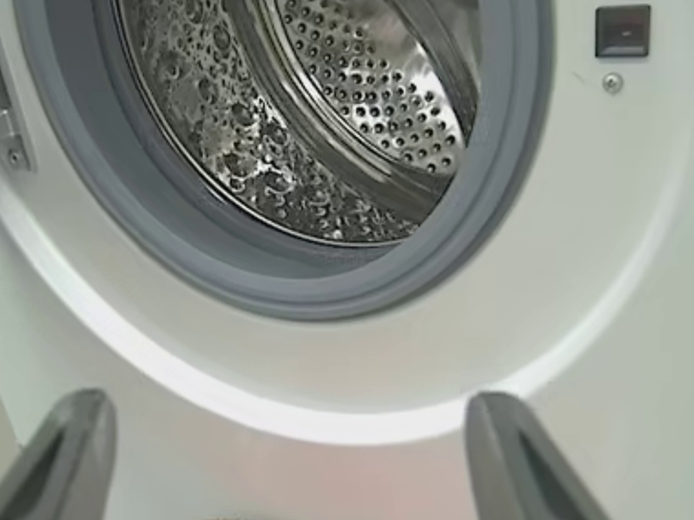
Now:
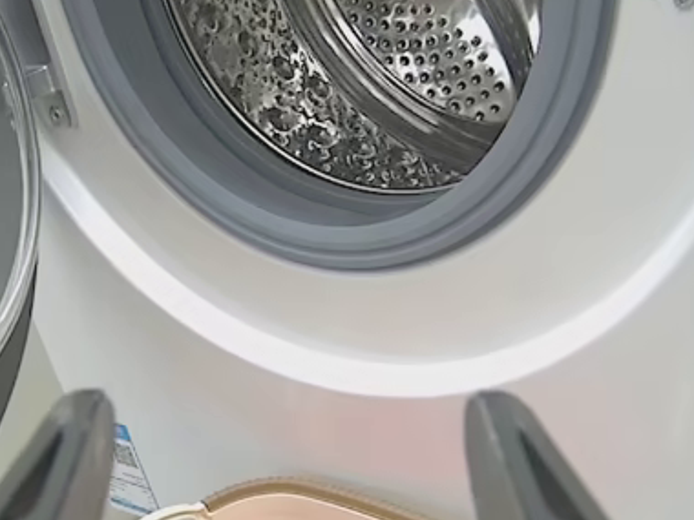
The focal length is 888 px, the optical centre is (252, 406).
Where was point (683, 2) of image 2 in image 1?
[612, 86]
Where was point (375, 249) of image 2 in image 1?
[325, 300]
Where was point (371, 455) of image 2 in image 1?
[315, 500]
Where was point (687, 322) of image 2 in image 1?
[614, 384]
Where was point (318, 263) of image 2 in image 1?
[267, 313]
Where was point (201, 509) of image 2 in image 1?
out of view
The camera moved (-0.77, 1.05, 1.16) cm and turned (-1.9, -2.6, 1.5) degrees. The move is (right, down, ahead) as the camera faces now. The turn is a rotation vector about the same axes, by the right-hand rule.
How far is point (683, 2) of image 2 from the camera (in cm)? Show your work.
In image 1: (612, 86)
Lens distortion: too large to triangulate
Depth by eye: about 37.5 cm
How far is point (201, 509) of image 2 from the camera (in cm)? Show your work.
In image 1: out of view, so can't triangulate
Depth by eye: about 64.8 cm
